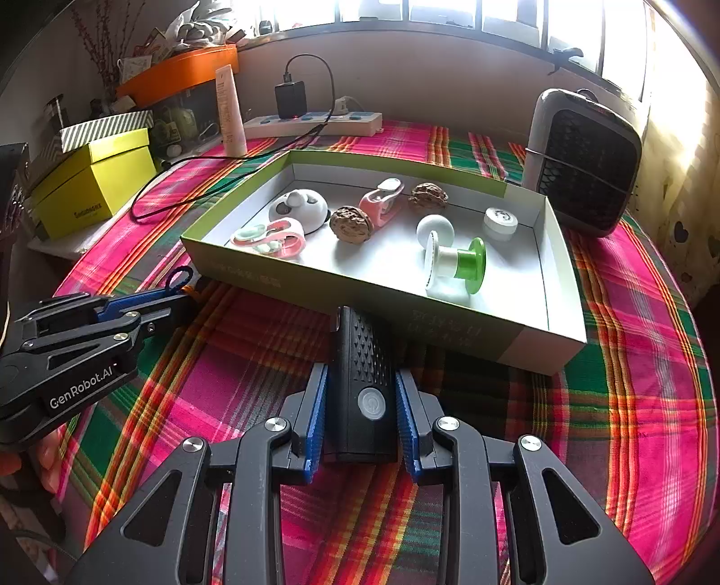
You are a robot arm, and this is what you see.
distance from camera to the surface at (389, 304)	12.4 centimetres
distance from camera to the surface at (346, 83)	43.0 centimetres
distance from camera to the surface at (195, 102)	36.9 centimetres
distance from camera to the surface at (324, 421)	9.7 centimetres
